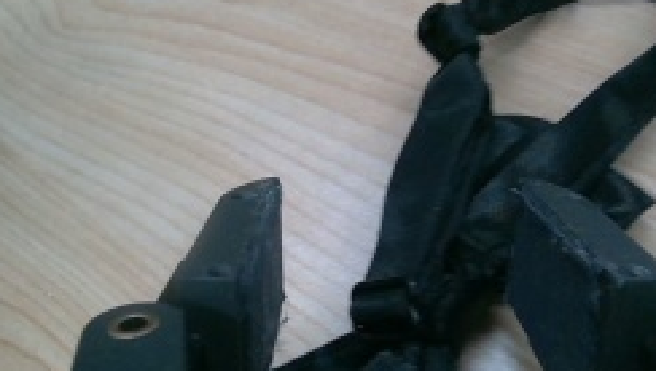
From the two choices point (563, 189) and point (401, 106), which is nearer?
point (563, 189)

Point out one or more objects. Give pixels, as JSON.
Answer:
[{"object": "black bow tie", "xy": [455, 237]}]

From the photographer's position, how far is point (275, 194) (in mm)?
96

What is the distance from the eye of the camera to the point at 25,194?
0.581 ft

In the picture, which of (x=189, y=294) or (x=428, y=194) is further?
(x=428, y=194)

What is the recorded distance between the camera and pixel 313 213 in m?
0.144

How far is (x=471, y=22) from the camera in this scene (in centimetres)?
14.0

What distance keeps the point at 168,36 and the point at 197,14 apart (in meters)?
0.013

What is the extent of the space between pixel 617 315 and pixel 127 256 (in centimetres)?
12.1

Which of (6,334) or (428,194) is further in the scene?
(6,334)

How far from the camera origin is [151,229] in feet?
0.511

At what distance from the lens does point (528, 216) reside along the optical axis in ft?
0.285

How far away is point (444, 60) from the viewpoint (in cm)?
13.6

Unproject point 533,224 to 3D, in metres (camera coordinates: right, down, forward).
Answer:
(0.030, 0.006, 0.085)

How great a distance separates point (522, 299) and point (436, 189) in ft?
0.105

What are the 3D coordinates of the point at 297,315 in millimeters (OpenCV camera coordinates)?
(-7, 29, 129)

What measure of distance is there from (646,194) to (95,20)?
19.9 centimetres

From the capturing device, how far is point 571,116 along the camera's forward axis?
0.122m
